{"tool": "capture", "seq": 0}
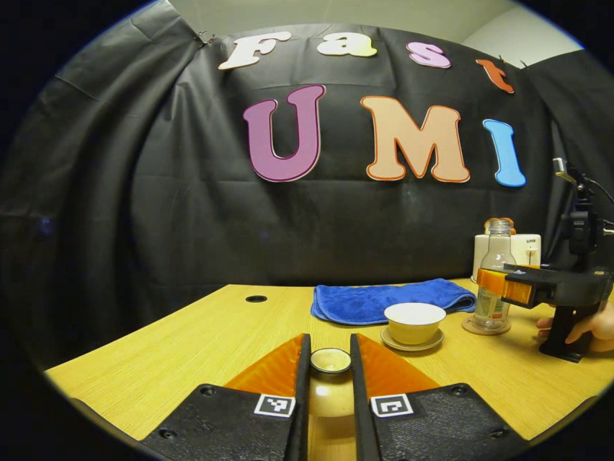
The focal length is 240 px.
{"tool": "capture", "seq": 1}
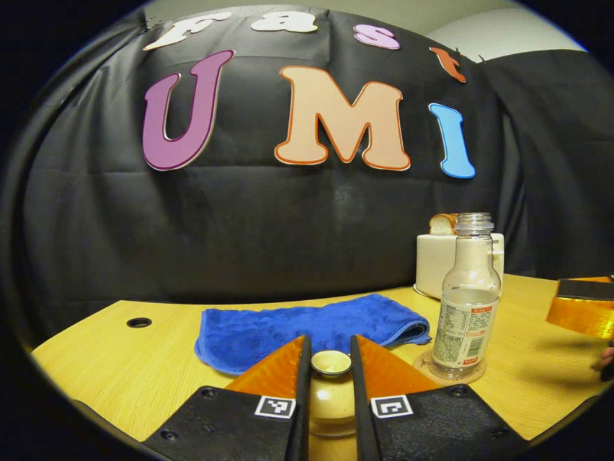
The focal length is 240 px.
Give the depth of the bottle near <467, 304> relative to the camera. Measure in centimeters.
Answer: Approximately 15.6 cm.
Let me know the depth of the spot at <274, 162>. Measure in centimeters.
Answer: Approximately 47.2 cm.
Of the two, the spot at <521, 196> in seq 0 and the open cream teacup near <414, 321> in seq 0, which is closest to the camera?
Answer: The open cream teacup near <414, 321> in seq 0.
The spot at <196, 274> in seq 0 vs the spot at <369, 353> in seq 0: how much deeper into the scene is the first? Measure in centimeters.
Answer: Approximately 55.1 cm.
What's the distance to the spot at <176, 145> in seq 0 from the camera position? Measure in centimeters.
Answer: Approximately 62.1 cm.
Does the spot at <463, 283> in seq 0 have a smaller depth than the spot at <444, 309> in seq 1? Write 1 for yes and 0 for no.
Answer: 0
